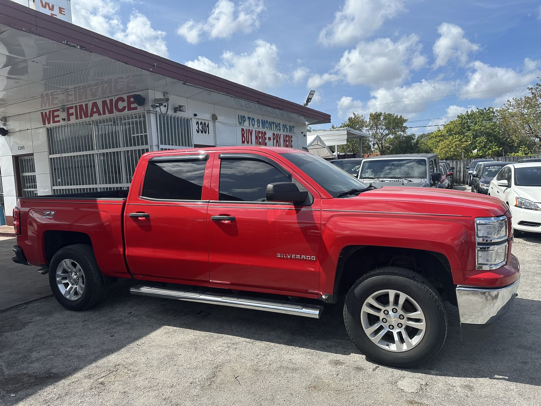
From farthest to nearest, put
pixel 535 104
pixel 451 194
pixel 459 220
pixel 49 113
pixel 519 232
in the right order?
1. pixel 535 104
2. pixel 49 113
3. pixel 519 232
4. pixel 451 194
5. pixel 459 220

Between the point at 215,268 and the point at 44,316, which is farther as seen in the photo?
the point at 44,316

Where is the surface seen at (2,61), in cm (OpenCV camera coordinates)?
(-479, -253, 684)

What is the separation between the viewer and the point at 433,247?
3168 mm

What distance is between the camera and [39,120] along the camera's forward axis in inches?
447

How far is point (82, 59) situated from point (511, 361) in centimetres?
775

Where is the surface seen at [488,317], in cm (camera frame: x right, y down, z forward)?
(178, 93, 311)

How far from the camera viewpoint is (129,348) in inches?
154

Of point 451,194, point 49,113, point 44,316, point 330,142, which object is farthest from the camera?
point 330,142

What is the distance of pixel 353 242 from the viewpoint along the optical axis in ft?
11.2

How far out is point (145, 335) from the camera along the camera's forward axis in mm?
4207

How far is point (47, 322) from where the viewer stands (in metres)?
4.71

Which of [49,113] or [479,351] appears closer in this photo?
[479,351]

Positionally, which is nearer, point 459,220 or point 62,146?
point 459,220

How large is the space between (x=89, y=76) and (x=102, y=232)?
16.0 feet

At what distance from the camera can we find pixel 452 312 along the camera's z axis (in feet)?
14.6

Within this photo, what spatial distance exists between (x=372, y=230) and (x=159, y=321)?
279 cm

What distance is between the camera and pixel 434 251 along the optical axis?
3186 mm

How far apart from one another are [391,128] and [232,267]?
60.2 meters

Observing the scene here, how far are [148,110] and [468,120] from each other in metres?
62.4

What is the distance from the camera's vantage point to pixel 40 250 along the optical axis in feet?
17.0

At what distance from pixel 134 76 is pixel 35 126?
215 inches

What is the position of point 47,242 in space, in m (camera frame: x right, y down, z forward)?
(-3.05, 0.54, 5.23)
